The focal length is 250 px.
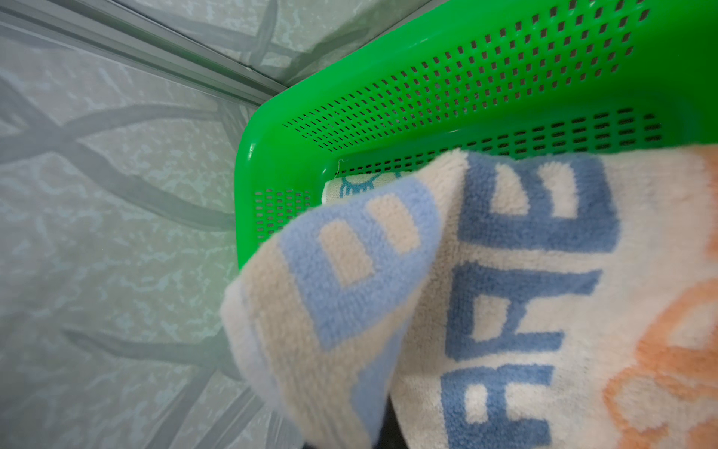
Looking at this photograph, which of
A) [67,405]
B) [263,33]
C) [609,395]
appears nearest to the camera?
[609,395]

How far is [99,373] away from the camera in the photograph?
20.3 centimetres

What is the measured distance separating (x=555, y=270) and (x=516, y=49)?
0.417 feet

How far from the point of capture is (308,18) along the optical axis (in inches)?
10.14

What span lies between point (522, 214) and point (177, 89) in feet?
1.095

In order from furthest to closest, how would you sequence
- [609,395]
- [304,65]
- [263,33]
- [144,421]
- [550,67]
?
[304,65] > [263,33] > [144,421] > [550,67] > [609,395]

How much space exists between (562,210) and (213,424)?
13.63 inches

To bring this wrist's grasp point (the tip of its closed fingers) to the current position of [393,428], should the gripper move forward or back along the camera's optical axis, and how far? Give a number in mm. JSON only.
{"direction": "back", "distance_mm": 33}

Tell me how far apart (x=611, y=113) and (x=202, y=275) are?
37.2 centimetres

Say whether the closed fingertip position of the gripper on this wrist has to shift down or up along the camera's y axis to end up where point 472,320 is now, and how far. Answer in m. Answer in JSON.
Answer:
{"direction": "up", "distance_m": 0.017}

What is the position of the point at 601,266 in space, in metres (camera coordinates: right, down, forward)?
(0.083, 0.014, 0.086)

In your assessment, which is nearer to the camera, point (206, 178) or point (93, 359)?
point (93, 359)

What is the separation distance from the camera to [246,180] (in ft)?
0.860

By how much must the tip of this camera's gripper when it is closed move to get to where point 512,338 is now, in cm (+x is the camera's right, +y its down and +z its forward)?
(6.0, -1.0, 0.3)

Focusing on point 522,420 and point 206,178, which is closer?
point 522,420

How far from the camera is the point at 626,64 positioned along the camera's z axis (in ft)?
0.490

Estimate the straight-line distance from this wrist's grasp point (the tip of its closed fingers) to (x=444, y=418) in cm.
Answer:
4.1

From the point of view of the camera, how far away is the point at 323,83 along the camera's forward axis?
7.46 inches

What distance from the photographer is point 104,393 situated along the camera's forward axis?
0.204m

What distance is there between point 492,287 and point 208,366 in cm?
29.6

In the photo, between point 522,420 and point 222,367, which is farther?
point 222,367

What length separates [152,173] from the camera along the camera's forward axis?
245mm

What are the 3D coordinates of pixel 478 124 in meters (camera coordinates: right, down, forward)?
(0.101, -0.077, 0.212)

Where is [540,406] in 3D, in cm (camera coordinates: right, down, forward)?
(7.2, 6.7, 9.9)

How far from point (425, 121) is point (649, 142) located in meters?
0.144

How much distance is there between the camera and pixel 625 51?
0.467 ft

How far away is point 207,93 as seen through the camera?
291 mm
